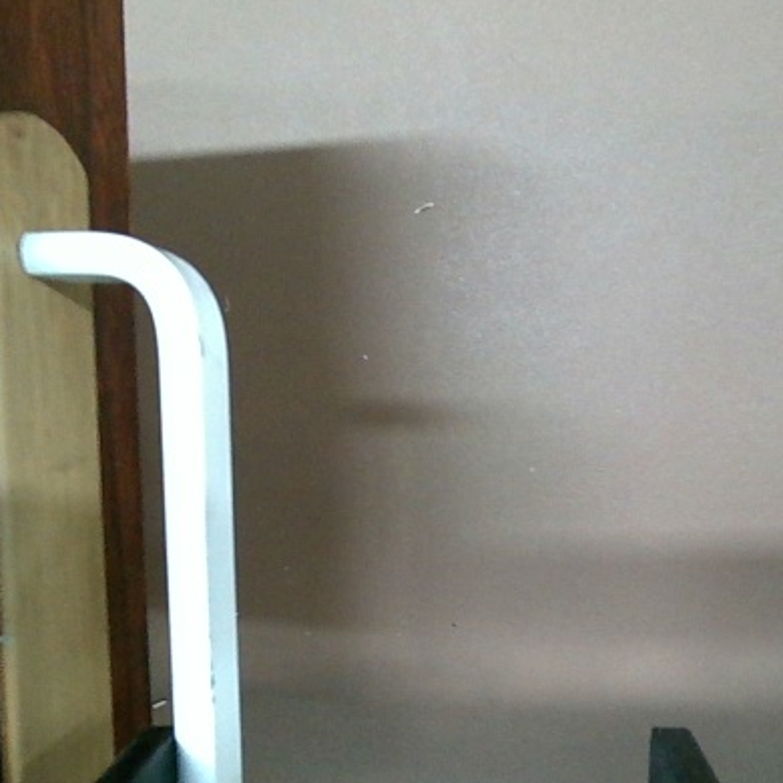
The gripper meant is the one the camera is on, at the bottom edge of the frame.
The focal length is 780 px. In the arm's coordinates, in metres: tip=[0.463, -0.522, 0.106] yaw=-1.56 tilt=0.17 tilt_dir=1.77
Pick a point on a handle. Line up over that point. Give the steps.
Handle: pixel (201, 567)
Where the gripper would land: (496, 589)
Error right in the picture ≈ -0.030 m
Error up in the picture ≈ 0.046 m
Picture right, in the arm's axes = (cos(yaw), sin(yaw)) = (cos(-1.56), sin(-1.56)) = (0.011, -1.000)
Picture up, in the arm's axes = (-sin(yaw), cos(yaw)) = (1.000, 0.011)
Move = error right × picture right + error up × picture up = -0.030 × (0.011, -1.000) + 0.046 × (1.000, 0.011) = (0.046, 0.031) m
Goal = tip + move = (0.463, -0.522) + (0.046, 0.031) = (0.509, -0.491) m
Distance to move = √(0.046² + 0.031²) = 0.055 m
Lined up to begin with (within 0.02 m)? 0.055 ≥ 0.02, so no
